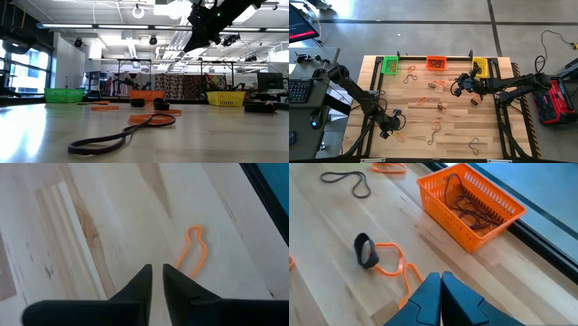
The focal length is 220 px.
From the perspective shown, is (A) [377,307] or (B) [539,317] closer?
(A) [377,307]

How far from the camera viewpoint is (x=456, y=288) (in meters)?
0.08

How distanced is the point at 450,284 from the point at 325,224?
0.32 m

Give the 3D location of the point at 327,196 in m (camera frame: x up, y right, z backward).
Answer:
(0.087, -0.193, -0.385)

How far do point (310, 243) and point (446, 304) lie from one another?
1.000 feet

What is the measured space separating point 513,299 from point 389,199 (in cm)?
26.8

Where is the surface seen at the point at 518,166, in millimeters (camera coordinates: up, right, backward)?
(769, 831, -2166)

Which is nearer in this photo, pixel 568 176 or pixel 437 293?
pixel 437 293

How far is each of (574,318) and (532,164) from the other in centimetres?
224.8

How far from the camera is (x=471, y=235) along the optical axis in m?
0.32

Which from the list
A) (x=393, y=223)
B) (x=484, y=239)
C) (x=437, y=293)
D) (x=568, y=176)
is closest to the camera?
(x=437, y=293)

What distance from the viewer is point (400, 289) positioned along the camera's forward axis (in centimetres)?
29.8

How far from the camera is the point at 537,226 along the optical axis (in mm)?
1681

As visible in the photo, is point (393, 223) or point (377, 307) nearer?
point (377, 307)

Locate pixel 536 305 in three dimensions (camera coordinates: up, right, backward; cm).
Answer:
(-8.6, 14.5, -31.4)

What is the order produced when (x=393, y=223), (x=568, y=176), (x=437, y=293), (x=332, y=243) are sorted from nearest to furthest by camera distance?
1. (x=437, y=293)
2. (x=332, y=243)
3. (x=393, y=223)
4. (x=568, y=176)

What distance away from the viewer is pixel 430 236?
362 millimetres

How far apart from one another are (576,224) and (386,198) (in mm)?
1820

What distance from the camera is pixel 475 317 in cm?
6.3

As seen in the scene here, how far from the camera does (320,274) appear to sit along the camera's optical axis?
0.965ft

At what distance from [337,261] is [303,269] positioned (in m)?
0.05

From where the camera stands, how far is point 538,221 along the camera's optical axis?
1725 millimetres

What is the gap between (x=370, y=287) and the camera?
0.964 ft
